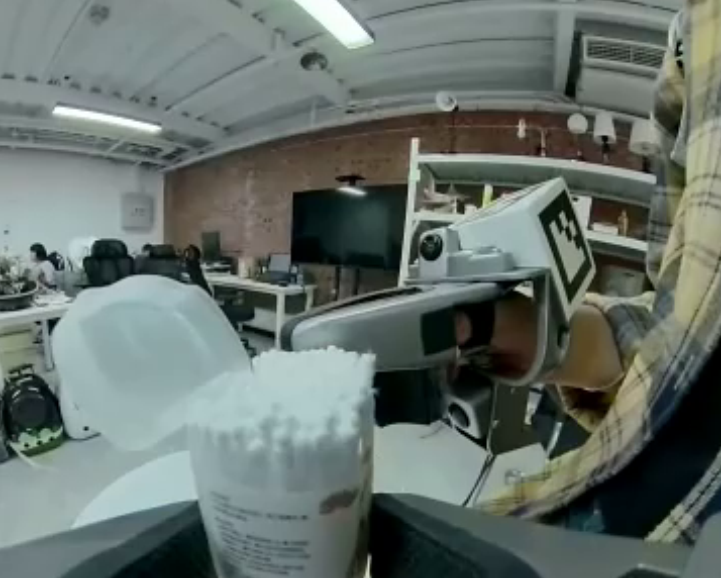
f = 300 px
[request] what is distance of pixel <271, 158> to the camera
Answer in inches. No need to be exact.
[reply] Its depth is about 145 in.
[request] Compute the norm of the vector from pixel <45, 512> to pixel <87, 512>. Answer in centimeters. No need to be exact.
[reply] 109 cm
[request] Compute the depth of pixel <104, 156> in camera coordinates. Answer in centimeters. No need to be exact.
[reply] The depth is 371 cm.
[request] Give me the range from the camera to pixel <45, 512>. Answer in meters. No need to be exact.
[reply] Close to 0.61 m.
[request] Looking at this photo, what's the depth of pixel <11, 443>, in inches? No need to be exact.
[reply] Roughly 30 in from the viewpoint.
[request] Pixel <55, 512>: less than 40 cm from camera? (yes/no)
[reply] No
